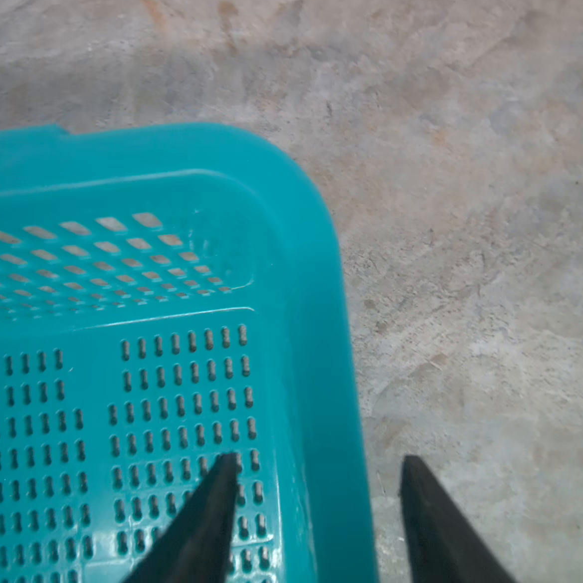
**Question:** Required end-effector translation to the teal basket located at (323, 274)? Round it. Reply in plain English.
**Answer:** 0 cm left, 5 cm up and 2 cm forward to reach the teal basket located at (323, 274).

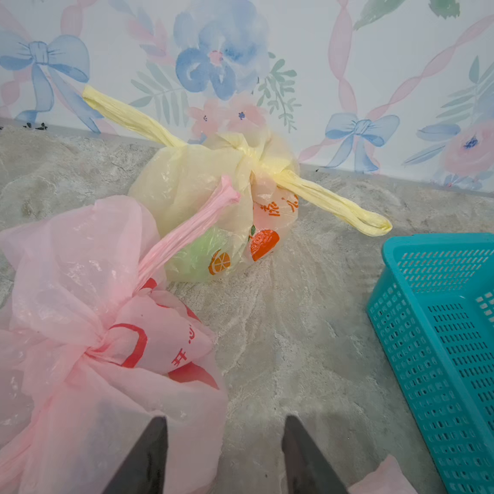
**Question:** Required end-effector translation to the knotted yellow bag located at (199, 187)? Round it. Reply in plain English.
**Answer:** 3 cm left, 2 cm up and 24 cm forward to reach the knotted yellow bag located at (199, 187).

